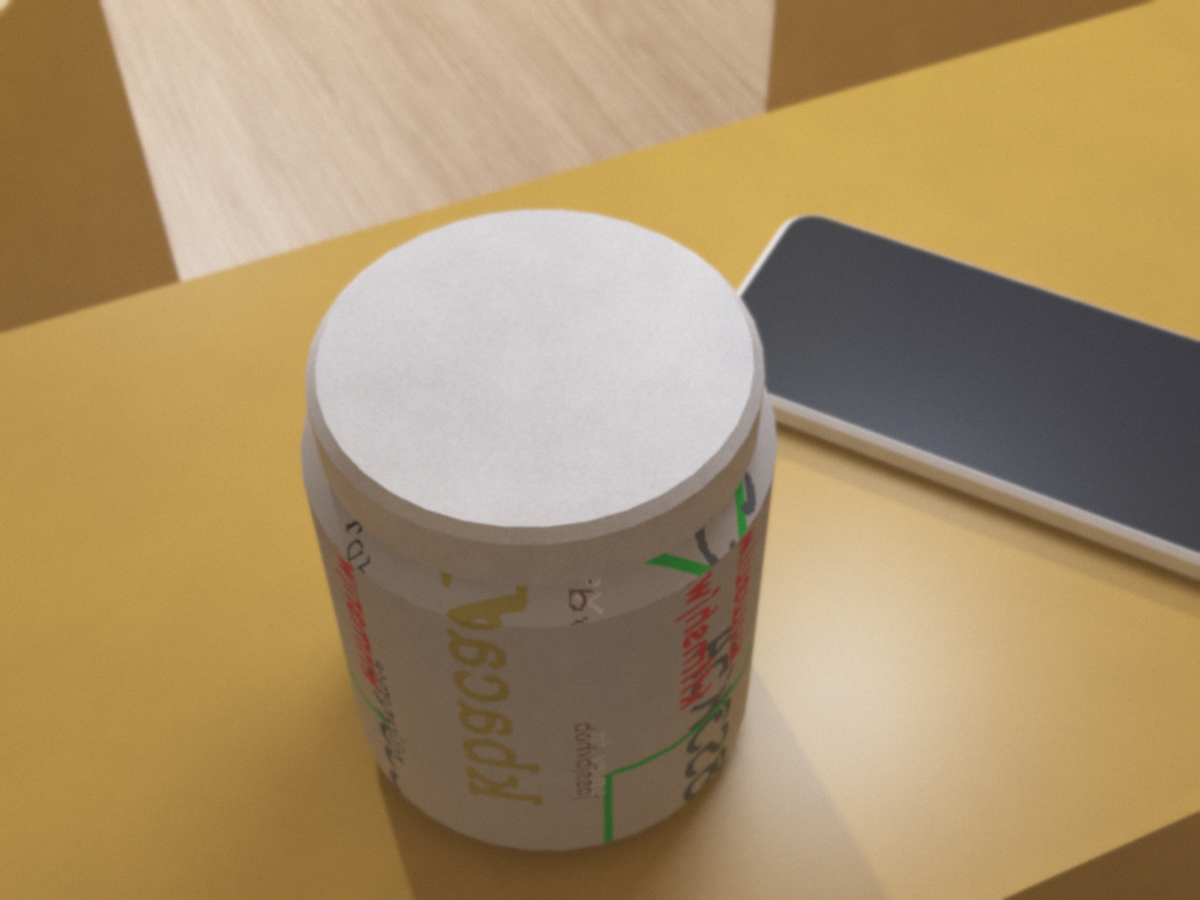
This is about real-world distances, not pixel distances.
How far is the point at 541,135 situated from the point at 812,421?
26.23 inches

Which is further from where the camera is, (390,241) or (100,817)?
(390,241)

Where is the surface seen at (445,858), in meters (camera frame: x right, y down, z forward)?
(-0.032, 0.084, 0.328)

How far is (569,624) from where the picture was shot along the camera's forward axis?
0.26m

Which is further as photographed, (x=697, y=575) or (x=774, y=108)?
(x=774, y=108)

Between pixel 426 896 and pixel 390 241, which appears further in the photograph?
pixel 390 241

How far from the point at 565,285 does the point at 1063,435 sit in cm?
16.1

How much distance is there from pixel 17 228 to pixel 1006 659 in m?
0.38

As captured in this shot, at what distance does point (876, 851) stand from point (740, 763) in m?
0.03

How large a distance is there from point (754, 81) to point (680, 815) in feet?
2.63

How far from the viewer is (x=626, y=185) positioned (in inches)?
18.34

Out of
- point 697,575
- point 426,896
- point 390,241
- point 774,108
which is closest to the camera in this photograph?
point 697,575

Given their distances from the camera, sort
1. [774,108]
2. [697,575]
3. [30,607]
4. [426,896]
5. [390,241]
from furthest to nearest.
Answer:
[774,108], [390,241], [30,607], [426,896], [697,575]

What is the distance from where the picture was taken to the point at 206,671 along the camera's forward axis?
0.36m

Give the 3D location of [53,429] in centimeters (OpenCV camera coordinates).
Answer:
(-13.9, -0.5, 40.6)

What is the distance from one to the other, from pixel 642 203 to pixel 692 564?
213 mm

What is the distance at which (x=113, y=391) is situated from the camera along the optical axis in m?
0.41

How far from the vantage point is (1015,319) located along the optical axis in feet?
1.37

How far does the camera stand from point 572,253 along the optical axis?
0.29m

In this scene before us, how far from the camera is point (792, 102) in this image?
809mm

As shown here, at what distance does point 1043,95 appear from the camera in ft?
1.61

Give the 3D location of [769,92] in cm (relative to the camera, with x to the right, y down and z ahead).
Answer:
(8.8, -18.5, 82.5)

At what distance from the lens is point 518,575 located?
10.11 inches
